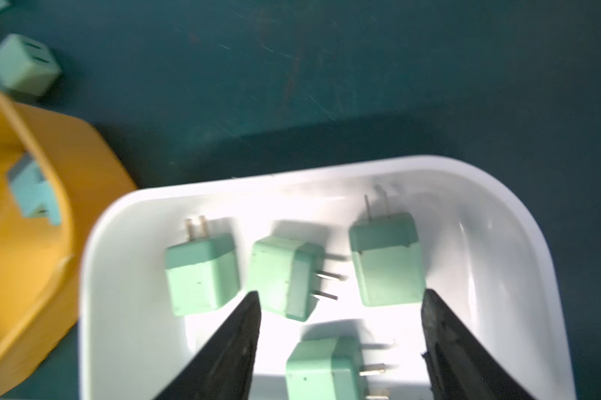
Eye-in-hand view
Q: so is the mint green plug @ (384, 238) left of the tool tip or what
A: no
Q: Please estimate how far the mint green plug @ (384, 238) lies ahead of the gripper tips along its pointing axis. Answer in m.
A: roughly 0.057 m
